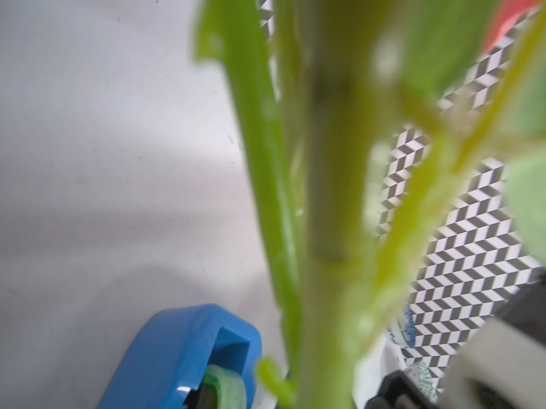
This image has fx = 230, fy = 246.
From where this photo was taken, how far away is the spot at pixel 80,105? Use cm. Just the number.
16.8
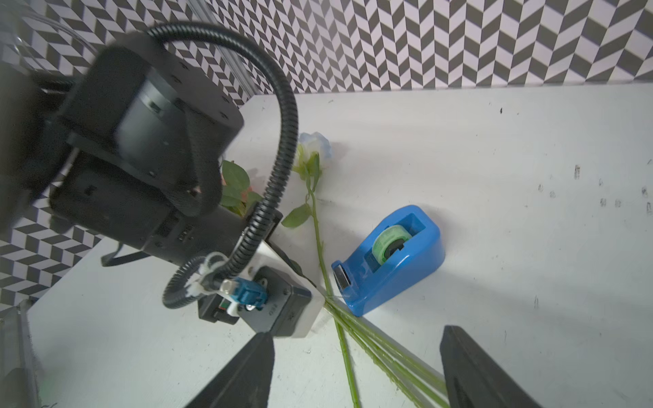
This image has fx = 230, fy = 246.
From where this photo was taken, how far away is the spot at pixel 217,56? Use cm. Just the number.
67.9
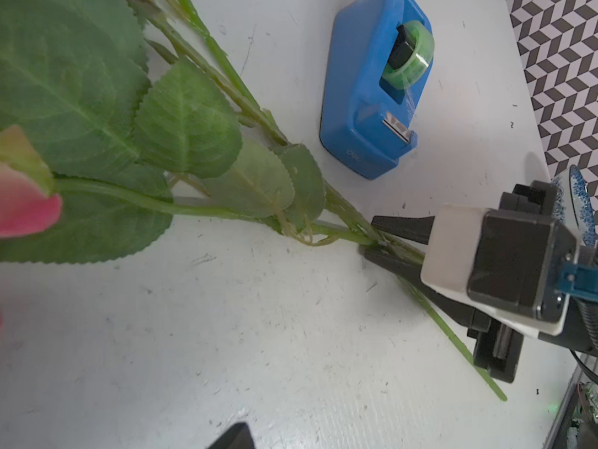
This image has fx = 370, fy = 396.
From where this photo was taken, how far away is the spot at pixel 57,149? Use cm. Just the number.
12.2
